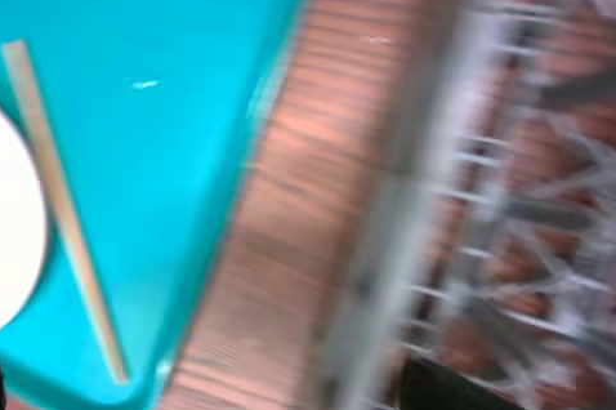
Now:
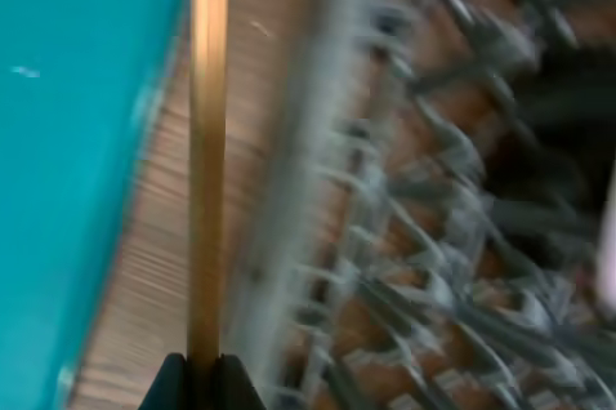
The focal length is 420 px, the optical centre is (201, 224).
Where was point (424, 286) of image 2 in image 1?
[546, 311]
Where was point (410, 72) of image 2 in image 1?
[545, 79]
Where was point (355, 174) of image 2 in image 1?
[472, 188]
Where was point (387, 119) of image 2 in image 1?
[513, 130]
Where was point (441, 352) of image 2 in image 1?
[565, 387]
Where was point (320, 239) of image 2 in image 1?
[429, 255]
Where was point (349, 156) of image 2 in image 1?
[466, 170]
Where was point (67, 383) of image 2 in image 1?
[165, 372]
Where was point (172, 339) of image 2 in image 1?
[266, 341]
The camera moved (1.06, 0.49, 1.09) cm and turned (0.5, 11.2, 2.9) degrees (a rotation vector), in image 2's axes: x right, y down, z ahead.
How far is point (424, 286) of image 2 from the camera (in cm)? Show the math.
In image 1: (546, 311)
Lens distortion: small
Without the rotation = (546, 311) rotated by (-0.5, -11.2, -2.9) degrees = (430, 290)
Shift in x = 430 − 424 = 6 px, too small to triangulate
Depth ≈ 22.8 cm
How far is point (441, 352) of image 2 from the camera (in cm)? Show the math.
In image 1: (565, 387)
Lens distortion: small
Without the rotation = (565, 387) rotated by (-0.5, -11.2, -2.9) degrees = (448, 355)
Shift in x = 448 − 441 = 7 px, too small to triangulate
Depth ≈ 23.7 cm
